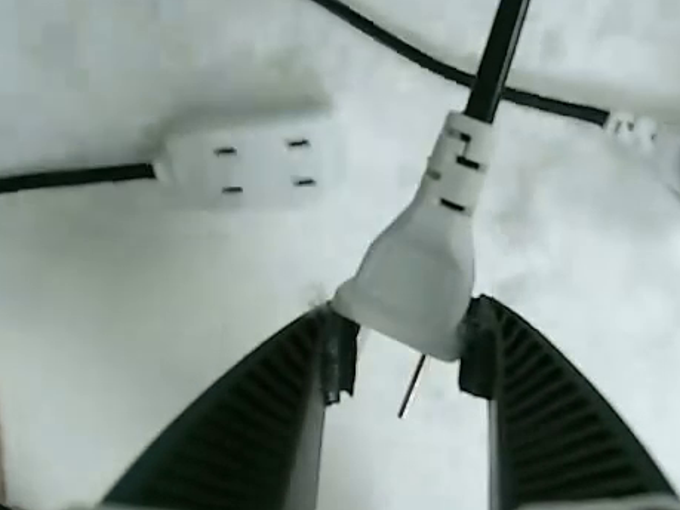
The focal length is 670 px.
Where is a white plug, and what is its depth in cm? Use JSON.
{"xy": [409, 292], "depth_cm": 12.3}
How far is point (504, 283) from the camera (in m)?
0.23
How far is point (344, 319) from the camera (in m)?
0.13
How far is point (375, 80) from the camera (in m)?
0.20
